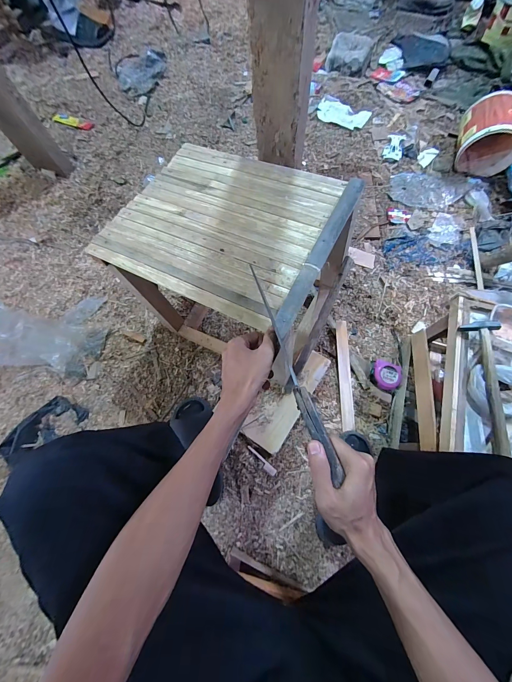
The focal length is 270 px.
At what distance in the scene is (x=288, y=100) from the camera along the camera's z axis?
0.539 m

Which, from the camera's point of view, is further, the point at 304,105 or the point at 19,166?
the point at 19,166

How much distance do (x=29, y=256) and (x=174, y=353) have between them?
61.9 cm

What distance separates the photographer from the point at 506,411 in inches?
19.83

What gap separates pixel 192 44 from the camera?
1.316 metres

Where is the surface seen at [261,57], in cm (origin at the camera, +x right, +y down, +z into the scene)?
(0.9, -50.6, 48.9)

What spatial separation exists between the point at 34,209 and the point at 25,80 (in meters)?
0.835

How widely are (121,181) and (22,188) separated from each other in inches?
13.45

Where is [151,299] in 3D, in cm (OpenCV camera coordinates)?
(-23.7, -9.4, 62.7)

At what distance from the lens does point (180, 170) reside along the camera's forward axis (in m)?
0.561

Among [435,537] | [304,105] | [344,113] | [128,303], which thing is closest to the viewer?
[435,537]

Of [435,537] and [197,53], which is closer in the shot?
[435,537]

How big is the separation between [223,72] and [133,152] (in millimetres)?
591

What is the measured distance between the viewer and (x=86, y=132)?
110.8cm

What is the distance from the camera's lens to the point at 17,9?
4.440 ft

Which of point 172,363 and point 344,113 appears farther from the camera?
point 344,113

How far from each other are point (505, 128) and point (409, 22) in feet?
3.152

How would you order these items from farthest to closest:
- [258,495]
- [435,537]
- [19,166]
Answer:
1. [19,166]
2. [258,495]
3. [435,537]

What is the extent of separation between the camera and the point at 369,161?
41.44 inches

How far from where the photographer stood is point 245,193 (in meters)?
0.518

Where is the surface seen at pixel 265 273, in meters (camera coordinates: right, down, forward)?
(0.016, -0.110, 0.443)

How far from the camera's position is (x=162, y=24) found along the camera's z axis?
4.436 feet

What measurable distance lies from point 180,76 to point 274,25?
1101mm
